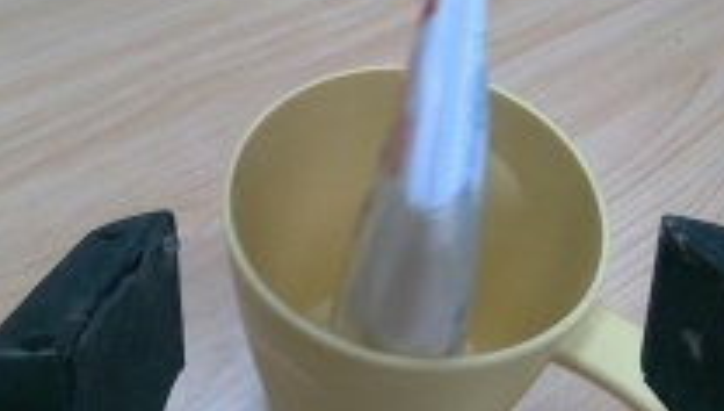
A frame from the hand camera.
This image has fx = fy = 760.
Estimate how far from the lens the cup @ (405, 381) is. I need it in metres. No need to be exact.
0.15 metres
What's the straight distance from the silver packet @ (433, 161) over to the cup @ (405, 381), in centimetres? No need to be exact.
6 centimetres
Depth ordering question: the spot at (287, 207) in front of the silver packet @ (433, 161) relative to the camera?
no
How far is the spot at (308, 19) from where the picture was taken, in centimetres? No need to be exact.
37 centimetres
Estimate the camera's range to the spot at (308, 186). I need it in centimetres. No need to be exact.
21 centimetres
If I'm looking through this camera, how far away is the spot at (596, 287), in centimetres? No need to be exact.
16 centimetres
